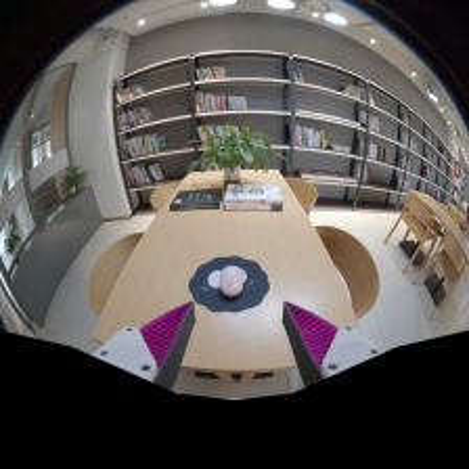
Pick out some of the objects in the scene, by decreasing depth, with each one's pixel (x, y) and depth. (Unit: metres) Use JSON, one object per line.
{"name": "white book", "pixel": [241, 103], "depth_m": 1.786}
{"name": "wooden chair", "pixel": [306, 193], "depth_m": 1.172}
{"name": "wooden chair", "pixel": [160, 195], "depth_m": 1.162}
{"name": "black book", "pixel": [206, 197], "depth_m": 0.892}
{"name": "white book", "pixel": [235, 193], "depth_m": 0.864}
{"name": "green potted plant", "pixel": [229, 151], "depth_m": 0.843}
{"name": "wooden chair", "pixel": [352, 260], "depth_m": 0.650}
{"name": "wooden table", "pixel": [285, 243], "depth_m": 0.628}
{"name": "wooden chair", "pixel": [107, 269], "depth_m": 0.620}
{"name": "black scalloped placemat", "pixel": [256, 287], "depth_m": 0.479}
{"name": "pink computer mouse", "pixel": [231, 279], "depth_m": 0.463}

